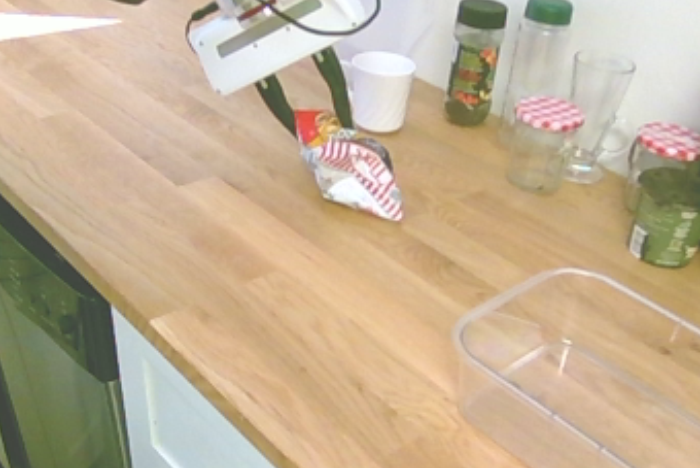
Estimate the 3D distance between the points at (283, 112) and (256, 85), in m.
0.042
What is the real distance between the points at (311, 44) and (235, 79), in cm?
10.6
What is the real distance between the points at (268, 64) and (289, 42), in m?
0.038
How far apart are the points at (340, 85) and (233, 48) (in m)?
0.128
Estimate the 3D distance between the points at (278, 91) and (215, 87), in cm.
7.5
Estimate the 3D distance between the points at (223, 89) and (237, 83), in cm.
2.1
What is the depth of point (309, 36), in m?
0.875
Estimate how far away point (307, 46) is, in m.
0.882
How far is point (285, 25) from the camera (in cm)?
87.7
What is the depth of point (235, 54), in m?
0.910
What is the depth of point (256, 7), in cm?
86.2
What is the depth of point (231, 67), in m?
0.920
